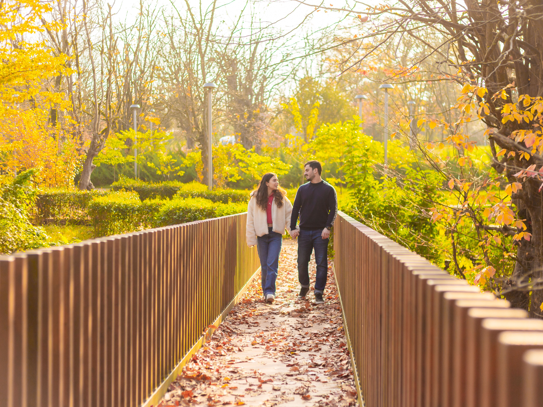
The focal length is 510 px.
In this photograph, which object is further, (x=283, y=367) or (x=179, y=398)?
(x=283, y=367)

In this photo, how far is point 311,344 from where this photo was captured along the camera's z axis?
5868 mm

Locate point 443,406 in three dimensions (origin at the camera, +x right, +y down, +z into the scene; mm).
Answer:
(542, 639, 1617)

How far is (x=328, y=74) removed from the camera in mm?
36544

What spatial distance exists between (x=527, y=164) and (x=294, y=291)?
14.6 ft

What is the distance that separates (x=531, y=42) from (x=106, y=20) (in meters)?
20.9

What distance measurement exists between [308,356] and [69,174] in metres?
20.2

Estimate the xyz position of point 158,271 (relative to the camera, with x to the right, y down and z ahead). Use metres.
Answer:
(-0.86, 0.52, 3.89)

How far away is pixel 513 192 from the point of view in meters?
5.22

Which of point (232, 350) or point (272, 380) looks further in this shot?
point (232, 350)

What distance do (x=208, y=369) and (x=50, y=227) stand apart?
40.3 feet

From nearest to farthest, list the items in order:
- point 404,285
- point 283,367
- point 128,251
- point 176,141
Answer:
point 404,285
point 128,251
point 283,367
point 176,141

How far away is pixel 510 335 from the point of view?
1.17 meters

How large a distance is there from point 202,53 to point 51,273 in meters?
23.9

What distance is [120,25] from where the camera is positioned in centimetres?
2471

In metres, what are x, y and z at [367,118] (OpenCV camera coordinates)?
(9.61, -8.48, 51.10)

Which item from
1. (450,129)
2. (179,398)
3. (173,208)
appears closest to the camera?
(179,398)

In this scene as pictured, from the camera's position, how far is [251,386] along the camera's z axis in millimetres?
4381

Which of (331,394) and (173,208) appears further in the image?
(173,208)

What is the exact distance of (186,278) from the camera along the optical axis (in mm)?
4820

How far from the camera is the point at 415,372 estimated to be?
201cm

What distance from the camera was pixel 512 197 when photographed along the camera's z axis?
21.8 ft

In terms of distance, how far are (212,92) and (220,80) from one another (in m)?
0.99
